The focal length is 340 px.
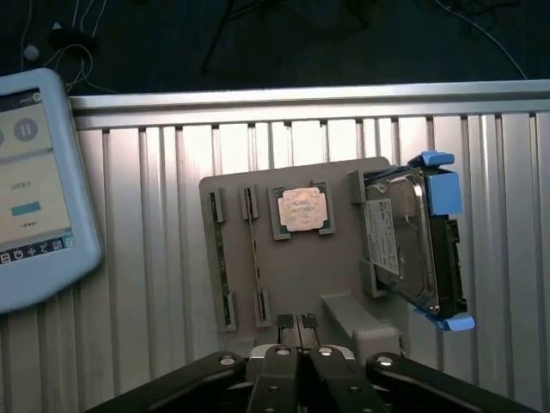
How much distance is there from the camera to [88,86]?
3.823 feet

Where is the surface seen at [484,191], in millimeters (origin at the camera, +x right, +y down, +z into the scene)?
(238, -22, 380)

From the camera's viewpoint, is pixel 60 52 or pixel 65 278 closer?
pixel 65 278

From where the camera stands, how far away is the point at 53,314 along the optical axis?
0.36m

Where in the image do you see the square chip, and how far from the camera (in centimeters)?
(302, 209), 35.0 centimeters

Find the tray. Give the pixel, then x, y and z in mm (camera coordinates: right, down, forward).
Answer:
(344, 258), at (75, 51, 364)

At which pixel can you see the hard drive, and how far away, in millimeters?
(408, 237), 244 millimeters

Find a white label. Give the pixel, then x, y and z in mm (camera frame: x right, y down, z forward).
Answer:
[381,242], at (96, 28, 303)

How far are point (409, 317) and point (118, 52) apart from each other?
1252 millimetres

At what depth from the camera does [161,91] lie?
115.5 centimetres

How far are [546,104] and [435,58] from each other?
0.96m

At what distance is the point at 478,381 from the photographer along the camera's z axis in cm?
37.7

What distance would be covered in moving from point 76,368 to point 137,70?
1.07 m

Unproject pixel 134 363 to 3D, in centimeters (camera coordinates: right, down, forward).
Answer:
(-15.2, 16.6, 36.5)

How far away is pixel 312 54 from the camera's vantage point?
1171 mm

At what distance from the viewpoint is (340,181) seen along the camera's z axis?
1.200 ft

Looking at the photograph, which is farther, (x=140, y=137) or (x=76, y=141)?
(x=140, y=137)

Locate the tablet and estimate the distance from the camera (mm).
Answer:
(77, 258), 330 mm

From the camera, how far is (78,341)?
36.4cm

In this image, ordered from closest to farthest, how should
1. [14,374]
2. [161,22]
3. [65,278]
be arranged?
[65,278], [14,374], [161,22]

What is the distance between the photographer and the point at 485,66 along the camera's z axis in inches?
47.66

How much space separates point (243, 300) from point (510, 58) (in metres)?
1.40
